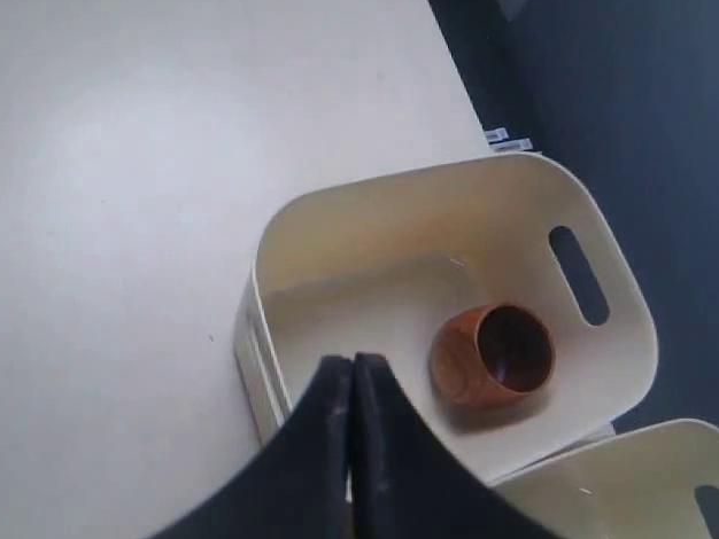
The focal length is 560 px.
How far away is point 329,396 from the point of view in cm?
9.7

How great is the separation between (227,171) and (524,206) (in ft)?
0.771

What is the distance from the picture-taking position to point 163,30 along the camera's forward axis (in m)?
0.481

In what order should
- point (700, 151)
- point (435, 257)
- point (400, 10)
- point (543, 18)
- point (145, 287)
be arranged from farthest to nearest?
1. point (543, 18)
2. point (700, 151)
3. point (400, 10)
4. point (435, 257)
5. point (145, 287)

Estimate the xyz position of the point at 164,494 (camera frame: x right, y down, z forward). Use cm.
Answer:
(-12.4, 14.4, 37.1)

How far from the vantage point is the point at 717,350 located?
714 millimetres

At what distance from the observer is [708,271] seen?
703mm

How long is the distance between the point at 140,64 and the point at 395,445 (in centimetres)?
46.6

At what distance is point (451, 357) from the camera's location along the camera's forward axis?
425 mm

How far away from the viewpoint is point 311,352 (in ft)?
1.418

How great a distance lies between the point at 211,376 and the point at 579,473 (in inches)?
11.57

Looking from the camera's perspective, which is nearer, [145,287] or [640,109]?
[145,287]

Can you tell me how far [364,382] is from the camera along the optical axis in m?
0.102

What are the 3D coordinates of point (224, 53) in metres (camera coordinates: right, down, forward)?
(-0.119, -0.191, 0.494)

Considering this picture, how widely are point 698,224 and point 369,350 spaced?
496 mm

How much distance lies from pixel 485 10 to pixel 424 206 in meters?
0.669

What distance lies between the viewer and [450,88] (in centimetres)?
57.1

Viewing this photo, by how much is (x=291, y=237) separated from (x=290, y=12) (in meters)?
0.288

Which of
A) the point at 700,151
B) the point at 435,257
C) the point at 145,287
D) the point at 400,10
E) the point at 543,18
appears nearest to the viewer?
the point at 145,287

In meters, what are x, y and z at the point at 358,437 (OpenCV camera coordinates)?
(0.000, 0.028, 0.095)

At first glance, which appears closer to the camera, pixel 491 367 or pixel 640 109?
pixel 491 367

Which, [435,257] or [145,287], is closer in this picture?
[145,287]

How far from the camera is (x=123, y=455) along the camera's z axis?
37.1 cm
